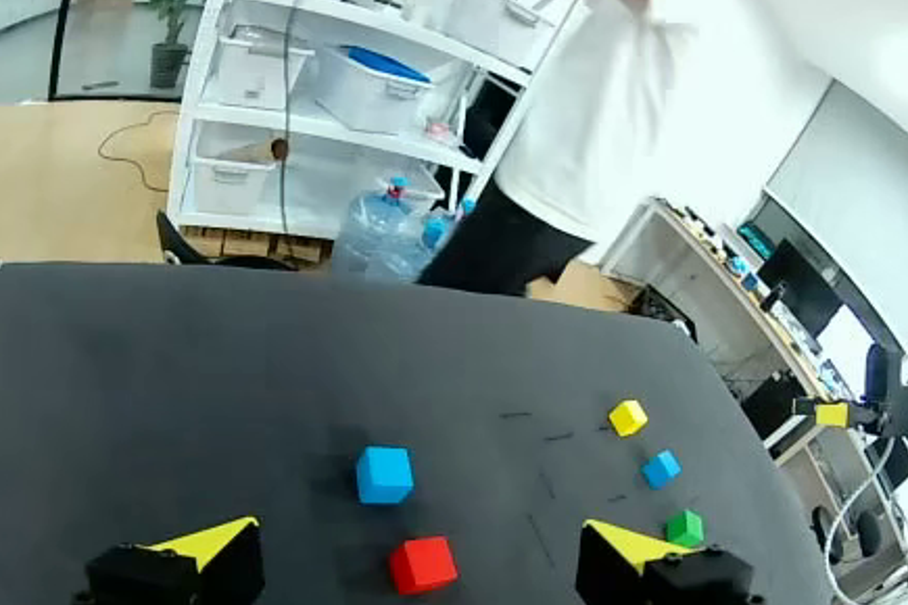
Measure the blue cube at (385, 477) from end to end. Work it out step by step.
Actual span ≈ 3.9 cm
Edges: (385, 447), (385, 503)
Span in pixels = 503 − 447 = 56 px
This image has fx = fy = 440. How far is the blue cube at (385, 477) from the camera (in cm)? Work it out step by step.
Distance from the camera = focal length × actual span / span in pixels = 440 × 3.9 / 56 = 30.6 cm
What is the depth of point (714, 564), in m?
0.065
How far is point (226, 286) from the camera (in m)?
0.382
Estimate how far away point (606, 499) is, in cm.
39.8
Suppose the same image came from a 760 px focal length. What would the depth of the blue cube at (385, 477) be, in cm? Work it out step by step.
Distance from the camera = focal length × actual span / span in pixels = 760 × 3.9 / 56 = 52.9 cm
